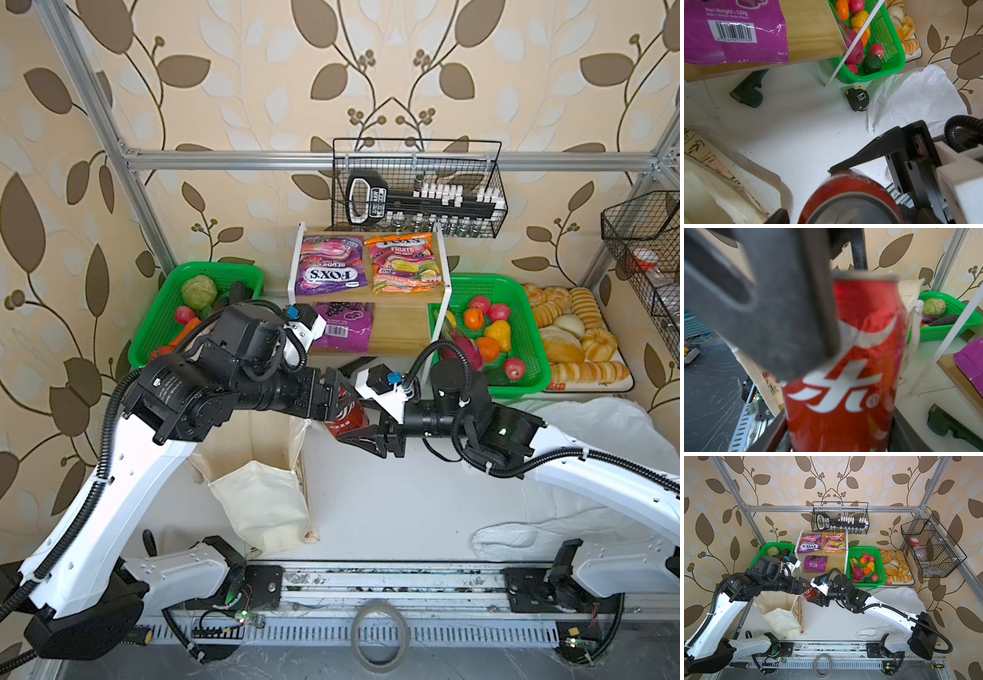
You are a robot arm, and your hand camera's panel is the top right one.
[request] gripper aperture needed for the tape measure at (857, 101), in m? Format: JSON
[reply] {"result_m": 0.071}
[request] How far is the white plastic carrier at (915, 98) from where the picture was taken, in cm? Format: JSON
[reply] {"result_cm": 64.6}
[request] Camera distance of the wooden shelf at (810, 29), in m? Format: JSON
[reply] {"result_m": 0.317}
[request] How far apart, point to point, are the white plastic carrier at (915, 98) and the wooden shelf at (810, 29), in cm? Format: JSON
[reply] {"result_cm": 48.4}
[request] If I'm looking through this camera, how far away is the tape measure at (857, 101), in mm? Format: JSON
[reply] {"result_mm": 490}
